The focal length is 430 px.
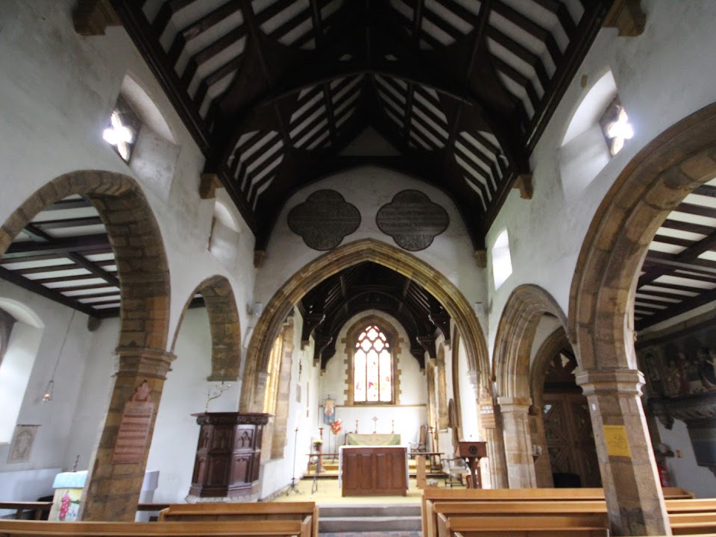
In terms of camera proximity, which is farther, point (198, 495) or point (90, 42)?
point (198, 495)

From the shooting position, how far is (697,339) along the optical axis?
6.21 m

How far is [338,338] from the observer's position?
15.3m

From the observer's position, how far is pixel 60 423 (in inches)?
284

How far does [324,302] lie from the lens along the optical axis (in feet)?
38.4

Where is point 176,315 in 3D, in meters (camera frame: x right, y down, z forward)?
(-2.14, 0.55, 5.13)

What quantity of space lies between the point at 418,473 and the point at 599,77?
251 inches

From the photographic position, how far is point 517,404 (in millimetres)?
6624

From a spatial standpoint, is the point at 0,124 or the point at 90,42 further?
the point at 90,42

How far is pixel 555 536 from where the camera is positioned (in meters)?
2.92

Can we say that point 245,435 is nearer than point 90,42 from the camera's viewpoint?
No

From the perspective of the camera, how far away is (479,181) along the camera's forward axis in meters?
7.69

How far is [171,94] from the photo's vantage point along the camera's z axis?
16.1ft

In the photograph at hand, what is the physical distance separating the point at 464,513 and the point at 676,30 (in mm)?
4003

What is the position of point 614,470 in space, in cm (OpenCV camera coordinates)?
(223, 175, 361)

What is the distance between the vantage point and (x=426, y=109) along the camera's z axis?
7.50 metres

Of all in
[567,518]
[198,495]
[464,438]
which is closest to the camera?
[567,518]

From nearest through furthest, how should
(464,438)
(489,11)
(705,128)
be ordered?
(705,128), (489,11), (464,438)

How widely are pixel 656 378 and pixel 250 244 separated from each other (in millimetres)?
7646

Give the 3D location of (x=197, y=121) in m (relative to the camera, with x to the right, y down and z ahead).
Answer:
(-2.06, -1.89, 5.55)

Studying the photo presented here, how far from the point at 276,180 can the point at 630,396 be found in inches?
267

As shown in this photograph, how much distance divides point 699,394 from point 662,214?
4.35m

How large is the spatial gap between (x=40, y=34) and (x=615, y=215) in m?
4.71
